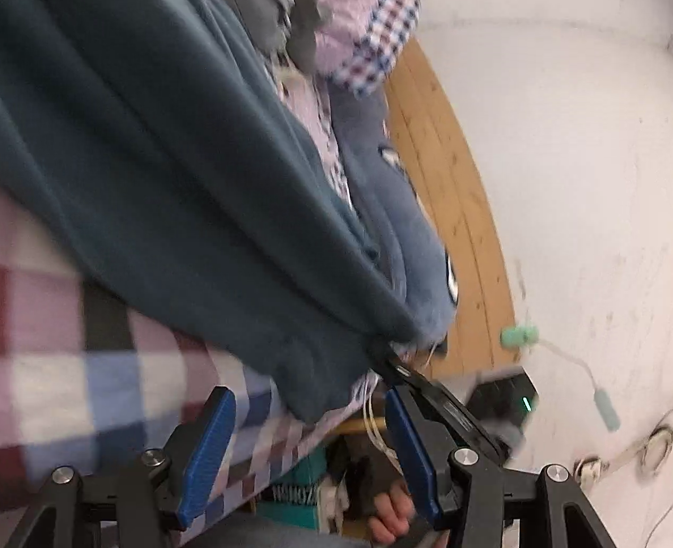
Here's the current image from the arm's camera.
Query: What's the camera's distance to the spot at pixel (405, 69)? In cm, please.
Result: Somewhere near 112.4cm.
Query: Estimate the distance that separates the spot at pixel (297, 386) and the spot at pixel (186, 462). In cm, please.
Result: Roughly 14.5cm.
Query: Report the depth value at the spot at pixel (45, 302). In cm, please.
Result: It's about 6.4cm away.
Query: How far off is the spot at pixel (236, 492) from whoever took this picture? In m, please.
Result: Estimated at 0.198m.
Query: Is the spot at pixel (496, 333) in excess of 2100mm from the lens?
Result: No
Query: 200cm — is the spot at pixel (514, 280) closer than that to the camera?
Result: Yes
